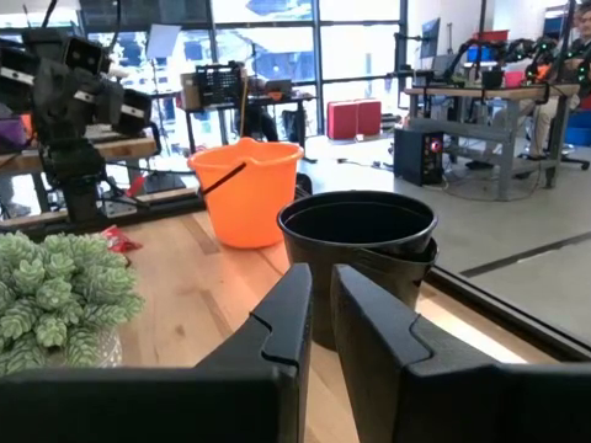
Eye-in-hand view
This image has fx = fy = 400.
The spot at (523, 192) is it farther from camera than the spot at (377, 55)?
Options: No | Yes
No
is the spot at (511, 91) nearer to camera compared to the spot at (562, 353)
Options: Yes | No
No
For this image, determine the depth of the spot at (299, 76).
Options: 386 centimeters | 191 centimeters | 781 centimeters | 94 centimeters
386 centimeters
Which is at a greater distance from the camera, the spot at (70, 255) or the spot at (253, 69)?
Options: the spot at (70, 255) | the spot at (253, 69)
the spot at (253, 69)
I'm wondering how far the spot at (523, 192) is from the spot at (511, 91).
Options: 459 centimeters | 304 centimeters | 202 centimeters | 134 centimeters
134 centimeters
